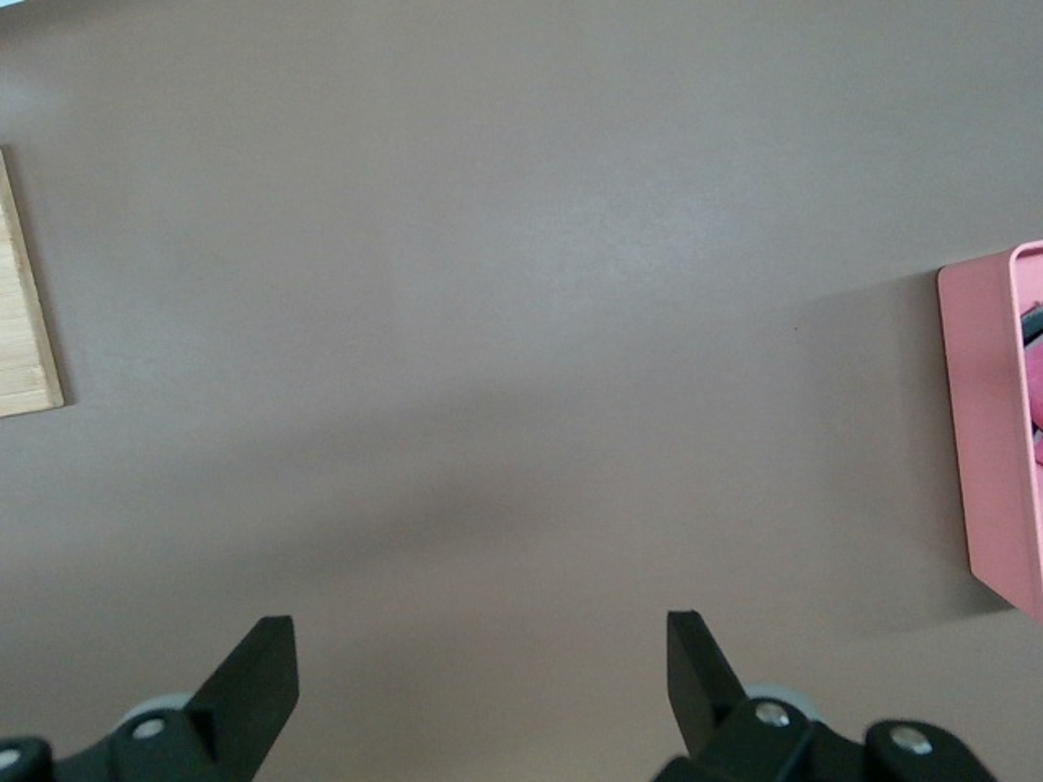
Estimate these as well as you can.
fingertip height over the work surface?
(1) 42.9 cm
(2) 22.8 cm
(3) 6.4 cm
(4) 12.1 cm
(1)
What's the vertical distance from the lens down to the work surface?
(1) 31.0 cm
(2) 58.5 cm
(2)
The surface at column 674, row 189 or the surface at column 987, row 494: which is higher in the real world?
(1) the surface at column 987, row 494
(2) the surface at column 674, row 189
(1)
